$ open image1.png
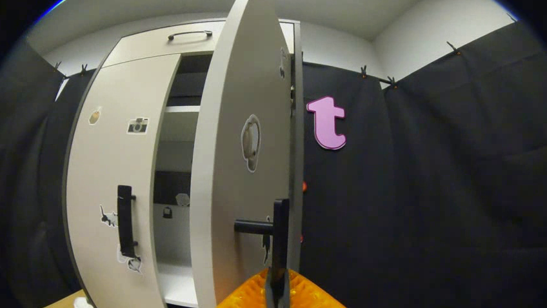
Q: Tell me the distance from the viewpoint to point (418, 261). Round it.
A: Approx. 62 cm
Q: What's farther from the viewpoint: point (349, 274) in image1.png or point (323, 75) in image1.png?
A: Point (323, 75) in image1.png
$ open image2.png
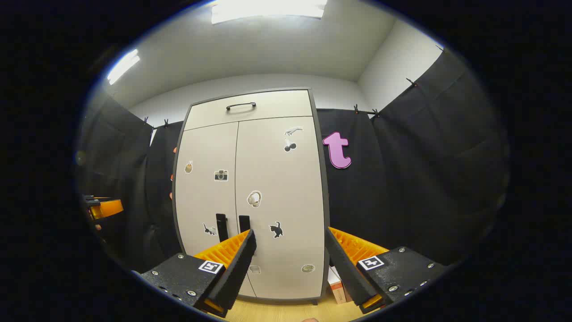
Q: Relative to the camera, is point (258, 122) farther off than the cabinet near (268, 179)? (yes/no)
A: Yes
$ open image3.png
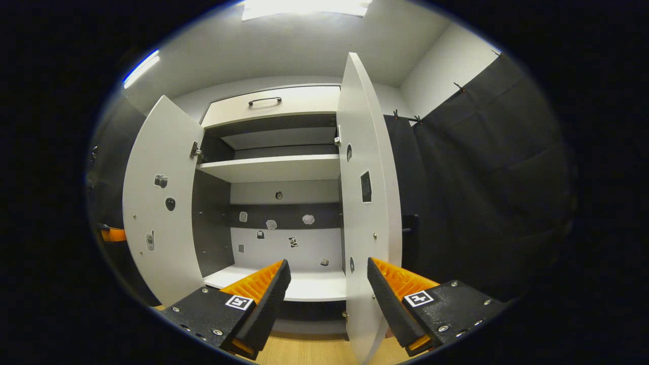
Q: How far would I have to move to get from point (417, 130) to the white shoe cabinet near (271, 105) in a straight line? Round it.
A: Approx. 113 cm
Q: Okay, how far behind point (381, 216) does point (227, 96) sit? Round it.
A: Approx. 32 cm
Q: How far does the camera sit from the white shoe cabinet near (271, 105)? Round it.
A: Approx. 47 cm
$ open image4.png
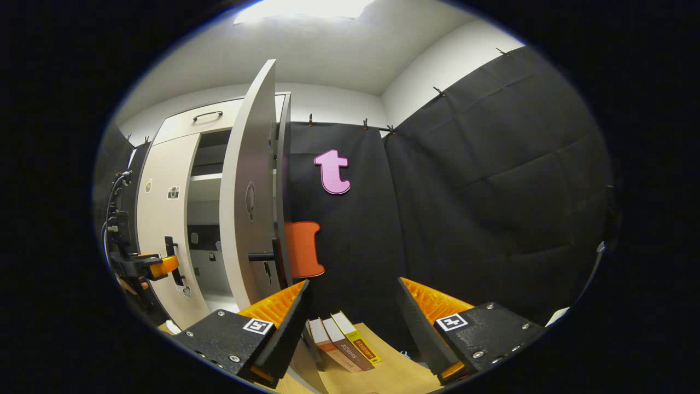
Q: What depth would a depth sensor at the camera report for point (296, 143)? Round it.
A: Approx. 99 cm
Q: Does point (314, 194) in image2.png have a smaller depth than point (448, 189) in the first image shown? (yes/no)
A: Yes
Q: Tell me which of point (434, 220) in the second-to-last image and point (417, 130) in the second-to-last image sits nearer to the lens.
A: Point (434, 220) in the second-to-last image
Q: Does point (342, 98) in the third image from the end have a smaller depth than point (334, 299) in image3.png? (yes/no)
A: No
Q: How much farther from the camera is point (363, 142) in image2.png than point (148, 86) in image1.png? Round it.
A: 65 cm
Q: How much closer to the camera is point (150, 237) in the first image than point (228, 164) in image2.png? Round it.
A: 12 cm
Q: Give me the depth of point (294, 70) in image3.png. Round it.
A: Approx. 174 cm
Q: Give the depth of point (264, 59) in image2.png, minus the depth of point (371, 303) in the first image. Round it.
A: 89 cm
